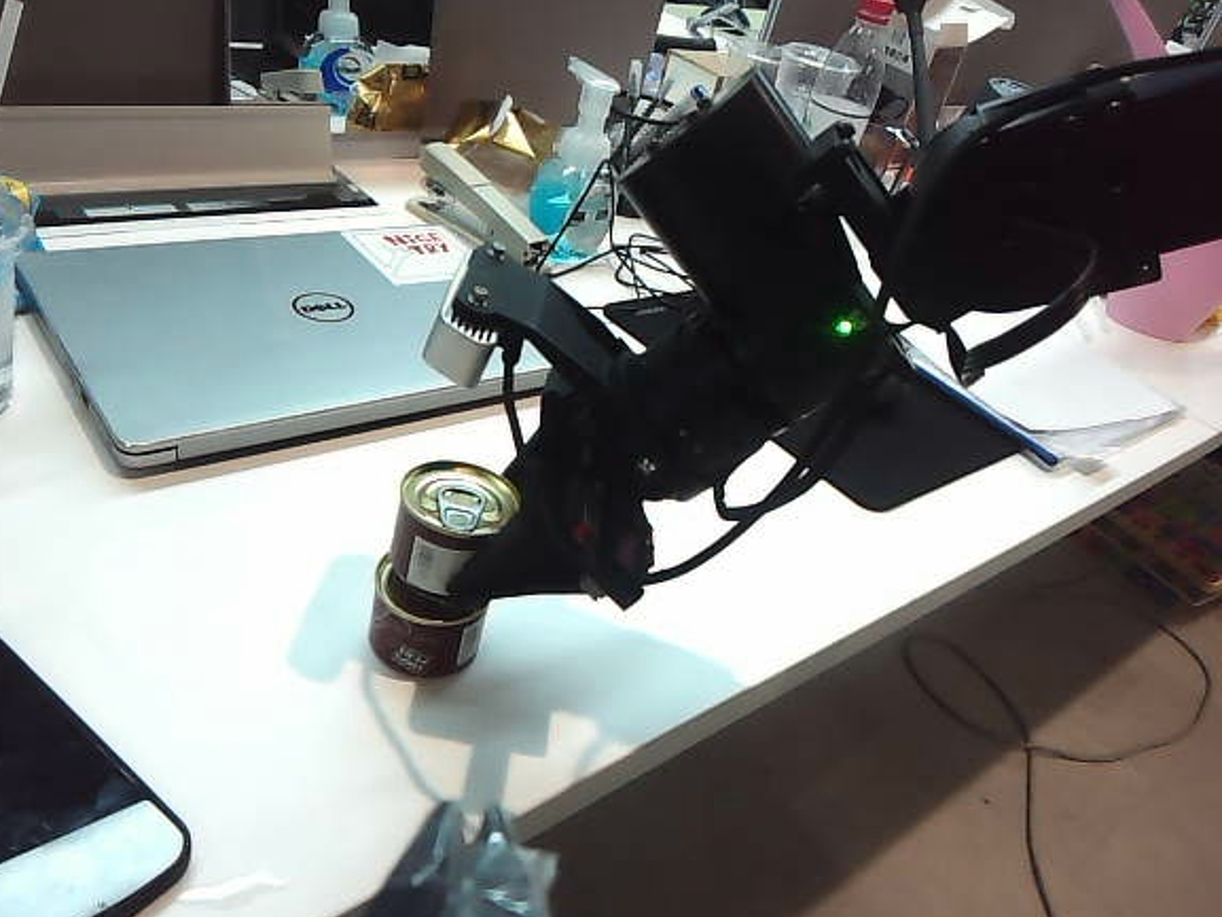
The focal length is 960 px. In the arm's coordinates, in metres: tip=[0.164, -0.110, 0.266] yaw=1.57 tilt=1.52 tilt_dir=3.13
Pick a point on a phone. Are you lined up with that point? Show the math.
Phone: pixel (20, 839)
Spot straight below the gripper: below the picture
Offset right in the picture ≈ -0.142 m
Offset up in the picture ≈ 0.150 m
Picture right, in the arm's axes = (cos(yaw), sin(yaw)) = (cos(1.57), sin(1.57)) = (0.001, 1.000)
Picture up, in the arm's axes = (-sin(yaw), cos(yaw)) = (-1.000, 0.001)
Move = offset right · picture right + offset up · picture up = -0.142 · (0.001, 1.000) + 0.150 · (-1.000, 0.001) = (-0.150, -0.142) m
Target = tip + move = (0.164, -0.110) + (-0.150, -0.142) = (0.014, -0.252) m
Distance to move = √((-0.150)² + (-0.142)²) = 0.207 m
Lined up (within 0.02 m)? 0.207 ≥ 0.02, so no
